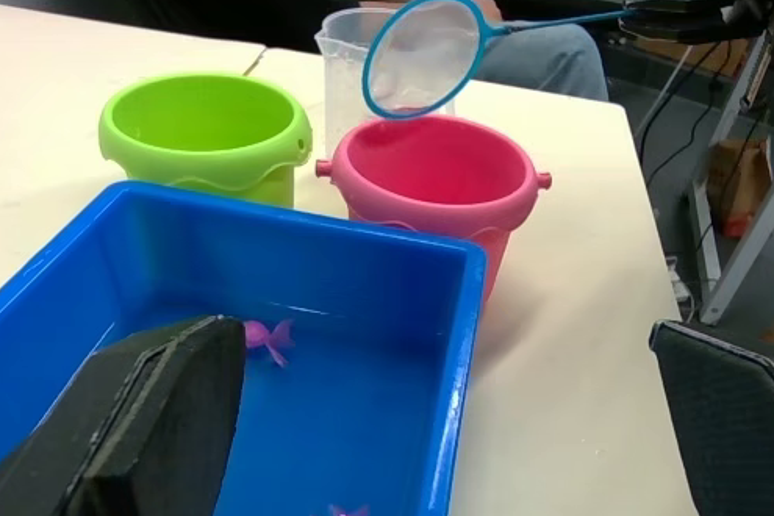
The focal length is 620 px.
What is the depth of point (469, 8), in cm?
34.8
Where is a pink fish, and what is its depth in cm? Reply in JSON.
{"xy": [275, 340], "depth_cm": 34.6}
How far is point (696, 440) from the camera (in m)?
0.087
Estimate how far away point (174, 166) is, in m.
0.335
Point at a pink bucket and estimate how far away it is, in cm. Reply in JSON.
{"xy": [437, 172], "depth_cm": 41.0}
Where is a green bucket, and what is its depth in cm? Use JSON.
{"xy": [210, 132], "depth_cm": 41.2}
